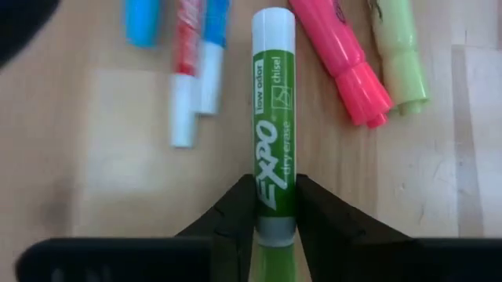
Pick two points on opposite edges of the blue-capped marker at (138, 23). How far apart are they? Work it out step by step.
Actual size ≈ 1.3 cm
Opposite edges: (125, 23), (158, 23)
Size in the image = 158 - 125 = 33 px
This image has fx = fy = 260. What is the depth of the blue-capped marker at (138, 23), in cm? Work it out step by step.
Distance = focal length * actual size / size in the image = 260 * 1.3 / 33 = 10.2 cm
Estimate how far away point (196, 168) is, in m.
0.109
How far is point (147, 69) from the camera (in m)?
0.110
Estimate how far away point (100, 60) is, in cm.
10.8
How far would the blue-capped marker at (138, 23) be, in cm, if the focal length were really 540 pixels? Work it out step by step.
Distance = focal length * actual size / size in the image = 540 * 1.3 / 33 = 21.3 cm
